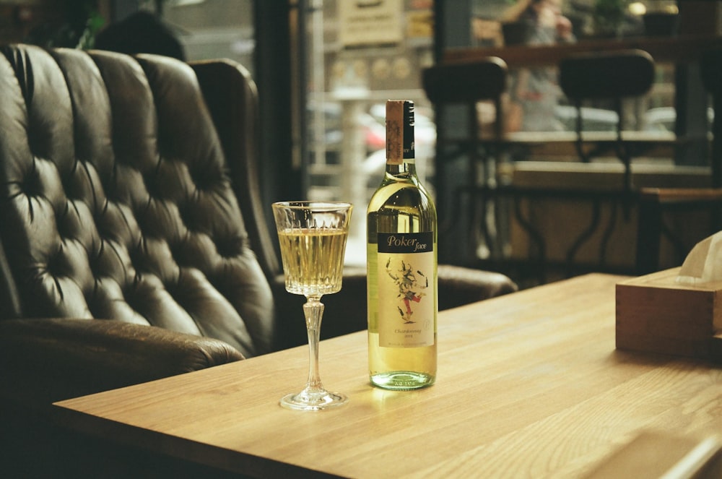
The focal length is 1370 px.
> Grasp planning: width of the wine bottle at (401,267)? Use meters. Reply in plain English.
The real width of the wine bottle at (401,267) is roughly 0.073 m.
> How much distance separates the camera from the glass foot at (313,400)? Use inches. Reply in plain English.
The glass foot at (313,400) appears at a camera distance of 57.0 in.
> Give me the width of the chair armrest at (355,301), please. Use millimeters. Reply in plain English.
Measured across, the chair armrest at (355,301) comes to 98 mm.
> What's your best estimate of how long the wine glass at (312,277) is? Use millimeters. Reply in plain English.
The actual length of the wine glass at (312,277) is close to 219 mm.
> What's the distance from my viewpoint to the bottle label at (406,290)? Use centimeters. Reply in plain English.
Measured from the camera, the bottle label at (406,290) is 148.6 cm away.
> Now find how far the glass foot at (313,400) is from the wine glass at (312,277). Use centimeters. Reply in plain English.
From the wine glass at (312,277) to the glass foot at (313,400) it is 12.9 cm.
